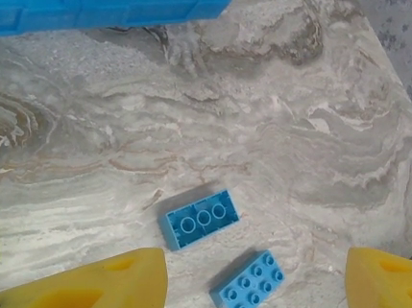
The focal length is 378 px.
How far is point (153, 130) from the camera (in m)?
0.35
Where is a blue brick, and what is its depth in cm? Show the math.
Position in the image: (200, 220)
Edges: (164, 235), (233, 204)
Apparent span = √((233 - 164)² + (235 - 204)²) = 76 px
Actual span ≈ 6.8 cm
Distance = focal length · actual span / apparent span = 378 · 6.8 / 76 = 33.8 cm
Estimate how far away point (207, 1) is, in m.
0.37
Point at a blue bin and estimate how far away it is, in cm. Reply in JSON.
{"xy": [83, 12], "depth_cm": 30.2}
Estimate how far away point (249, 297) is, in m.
0.32
